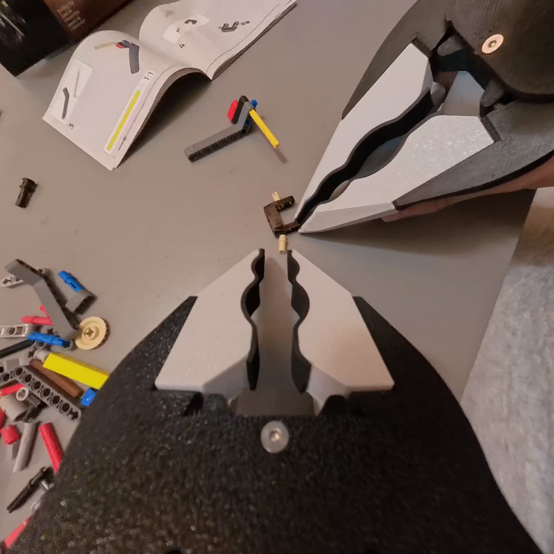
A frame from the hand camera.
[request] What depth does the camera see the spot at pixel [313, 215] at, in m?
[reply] 0.146 metres
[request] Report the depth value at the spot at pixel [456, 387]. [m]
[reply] 0.132 metres
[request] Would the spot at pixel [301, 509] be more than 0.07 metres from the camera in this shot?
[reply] No
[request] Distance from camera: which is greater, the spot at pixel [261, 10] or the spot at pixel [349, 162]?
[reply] The spot at pixel [261, 10]
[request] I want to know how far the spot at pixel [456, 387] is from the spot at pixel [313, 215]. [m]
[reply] 0.129 metres
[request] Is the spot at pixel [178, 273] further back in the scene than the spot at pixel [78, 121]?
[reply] No
